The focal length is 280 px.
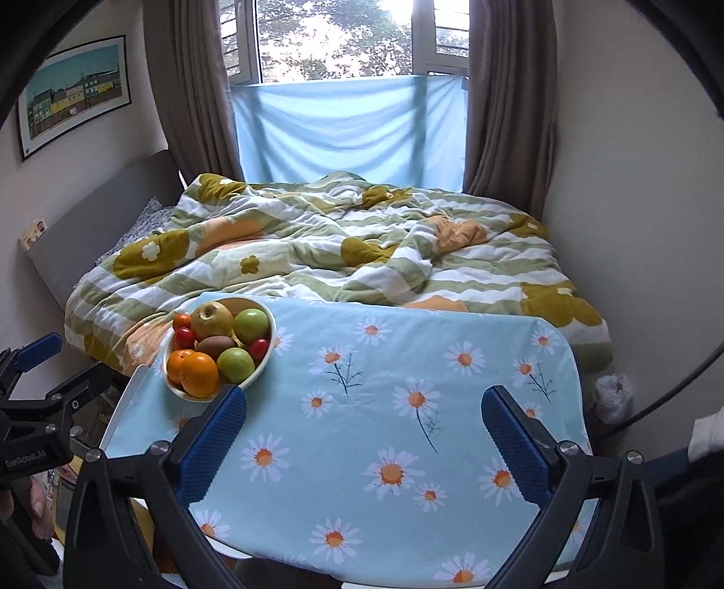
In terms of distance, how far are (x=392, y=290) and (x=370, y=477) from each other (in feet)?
1.599

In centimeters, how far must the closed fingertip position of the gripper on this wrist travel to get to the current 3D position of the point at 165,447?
9.2

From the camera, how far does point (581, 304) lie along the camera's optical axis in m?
0.533

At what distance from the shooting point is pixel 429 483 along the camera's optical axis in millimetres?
265

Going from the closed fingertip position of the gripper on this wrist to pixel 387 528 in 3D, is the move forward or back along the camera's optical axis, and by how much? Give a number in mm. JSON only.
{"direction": "forward", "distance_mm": 101}

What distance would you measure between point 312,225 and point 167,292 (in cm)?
57.0

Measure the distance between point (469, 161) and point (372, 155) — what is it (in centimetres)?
53.3

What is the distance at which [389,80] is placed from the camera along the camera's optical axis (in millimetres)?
1069

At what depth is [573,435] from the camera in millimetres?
252

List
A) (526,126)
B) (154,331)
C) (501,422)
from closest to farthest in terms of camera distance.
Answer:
1. (501,422)
2. (154,331)
3. (526,126)

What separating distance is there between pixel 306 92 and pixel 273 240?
956 mm

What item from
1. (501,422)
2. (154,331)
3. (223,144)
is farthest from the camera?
(223,144)

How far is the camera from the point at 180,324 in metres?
0.376

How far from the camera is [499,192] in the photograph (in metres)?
1.263

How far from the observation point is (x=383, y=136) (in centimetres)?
130.2

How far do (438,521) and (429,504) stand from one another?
0.080 ft

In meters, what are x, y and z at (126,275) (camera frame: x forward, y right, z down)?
(0.745, -0.869, -0.127)

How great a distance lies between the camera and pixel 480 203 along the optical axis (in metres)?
1.154

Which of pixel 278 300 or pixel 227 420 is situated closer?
pixel 227 420

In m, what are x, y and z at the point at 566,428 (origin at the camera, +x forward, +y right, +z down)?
(0.278, 0.277, 0.161)

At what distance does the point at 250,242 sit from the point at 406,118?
104.8cm

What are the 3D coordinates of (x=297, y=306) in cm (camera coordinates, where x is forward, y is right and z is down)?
(47.5, -11.3, -0.6)

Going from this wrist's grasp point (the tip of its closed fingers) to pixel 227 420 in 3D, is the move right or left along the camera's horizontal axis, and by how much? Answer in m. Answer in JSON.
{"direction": "left", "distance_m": 0.055}

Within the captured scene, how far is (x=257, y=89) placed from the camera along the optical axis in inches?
44.33

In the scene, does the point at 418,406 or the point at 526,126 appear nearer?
the point at 418,406

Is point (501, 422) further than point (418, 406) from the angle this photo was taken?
No

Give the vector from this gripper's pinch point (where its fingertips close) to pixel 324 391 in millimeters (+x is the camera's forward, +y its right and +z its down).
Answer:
(229, -52, 72)
